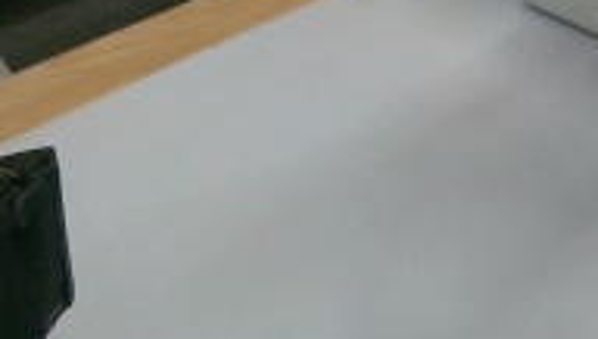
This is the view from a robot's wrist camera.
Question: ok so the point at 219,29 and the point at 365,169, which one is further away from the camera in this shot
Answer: point at 219,29

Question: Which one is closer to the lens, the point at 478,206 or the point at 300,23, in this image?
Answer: point at 478,206

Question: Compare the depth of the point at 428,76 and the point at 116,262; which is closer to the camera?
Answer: point at 116,262

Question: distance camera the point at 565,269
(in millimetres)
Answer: 266

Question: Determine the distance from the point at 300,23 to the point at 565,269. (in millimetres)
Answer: 232

